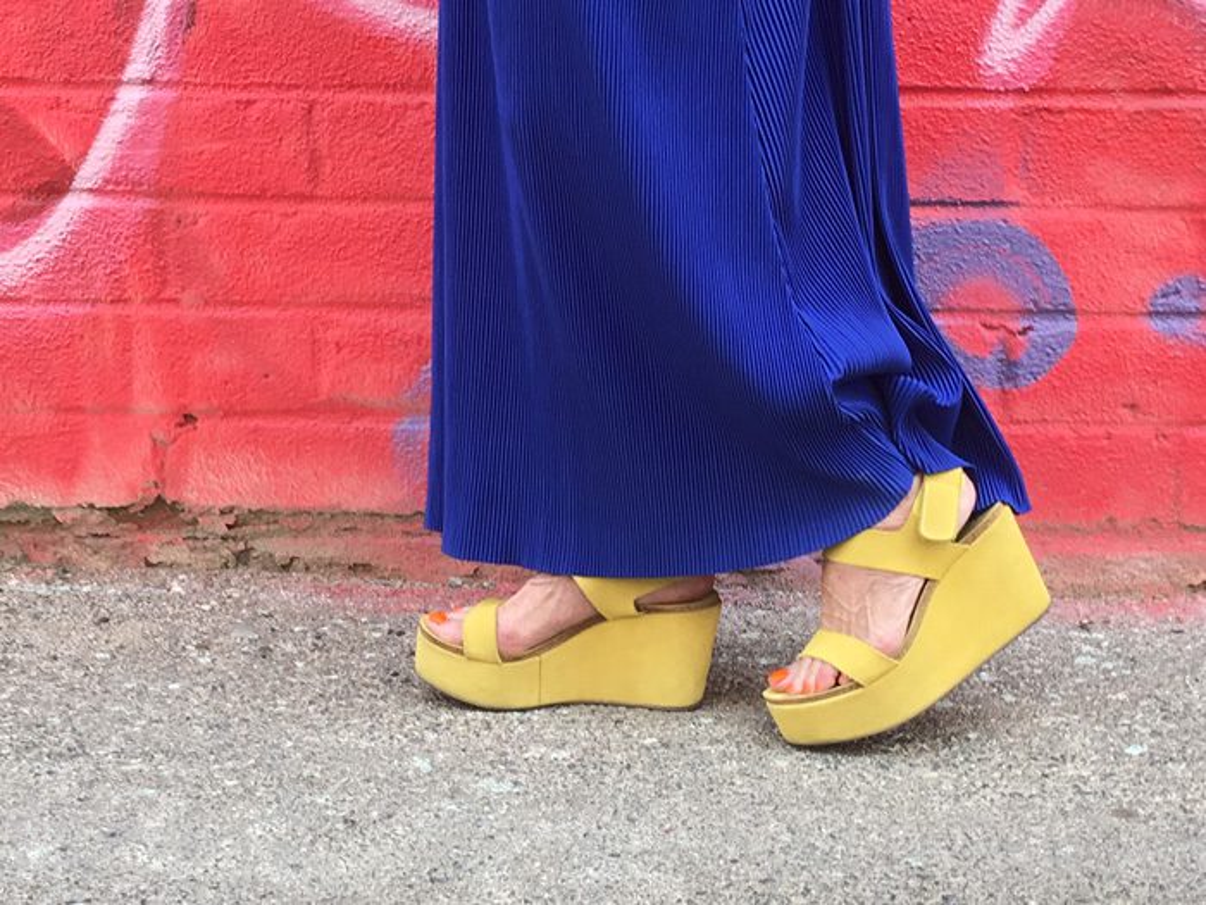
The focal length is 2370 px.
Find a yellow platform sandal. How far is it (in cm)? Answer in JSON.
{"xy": [584, 652], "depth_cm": 194.9}
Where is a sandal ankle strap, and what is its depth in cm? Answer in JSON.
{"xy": [913, 535], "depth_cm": 185.5}
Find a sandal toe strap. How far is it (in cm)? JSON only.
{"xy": [848, 655], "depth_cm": 184.7}
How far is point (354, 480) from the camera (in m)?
2.282
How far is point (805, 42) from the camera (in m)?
1.772
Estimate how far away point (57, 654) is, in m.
2.077
